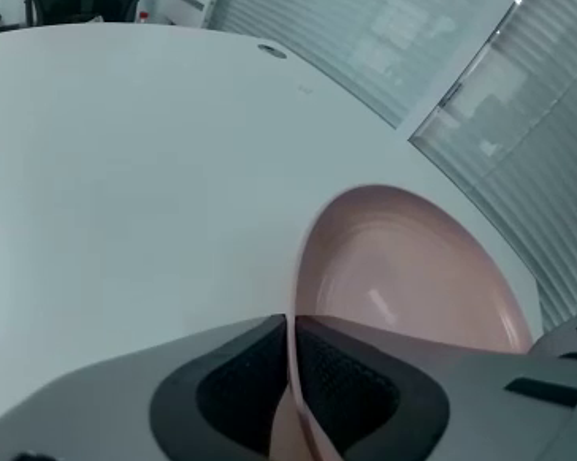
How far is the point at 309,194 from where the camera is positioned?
0.20 metres

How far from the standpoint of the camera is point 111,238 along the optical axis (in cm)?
11.1

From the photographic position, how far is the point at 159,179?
14.5cm

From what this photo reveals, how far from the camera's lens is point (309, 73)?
0.42 m

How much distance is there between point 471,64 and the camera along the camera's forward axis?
0.29 meters

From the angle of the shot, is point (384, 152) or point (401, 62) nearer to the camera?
point (384, 152)

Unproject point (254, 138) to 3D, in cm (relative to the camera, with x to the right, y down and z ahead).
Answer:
(-3.2, -8.7, 21.4)

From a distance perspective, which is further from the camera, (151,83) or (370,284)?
(151,83)

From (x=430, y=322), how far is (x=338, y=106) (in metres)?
0.34

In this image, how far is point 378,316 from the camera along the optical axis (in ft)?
0.52

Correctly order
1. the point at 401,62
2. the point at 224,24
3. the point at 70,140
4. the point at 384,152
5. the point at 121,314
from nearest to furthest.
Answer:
the point at 121,314, the point at 70,140, the point at 384,152, the point at 401,62, the point at 224,24

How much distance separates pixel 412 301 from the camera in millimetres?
172

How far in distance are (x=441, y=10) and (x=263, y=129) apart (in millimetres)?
406

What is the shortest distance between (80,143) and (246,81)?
0.23m

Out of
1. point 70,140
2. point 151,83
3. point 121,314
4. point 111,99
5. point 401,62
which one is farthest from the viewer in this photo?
point 401,62

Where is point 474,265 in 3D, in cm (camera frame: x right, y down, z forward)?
(17.2, 3.6, 19.2)

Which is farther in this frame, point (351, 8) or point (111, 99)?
point (351, 8)

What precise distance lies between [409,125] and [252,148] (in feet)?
1.14

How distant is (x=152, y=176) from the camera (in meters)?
0.14

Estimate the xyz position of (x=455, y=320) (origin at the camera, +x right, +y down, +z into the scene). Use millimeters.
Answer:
(141, 80, 178)

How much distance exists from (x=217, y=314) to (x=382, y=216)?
0.13 m

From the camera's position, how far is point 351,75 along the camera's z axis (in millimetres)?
439

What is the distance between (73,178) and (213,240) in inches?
3.81
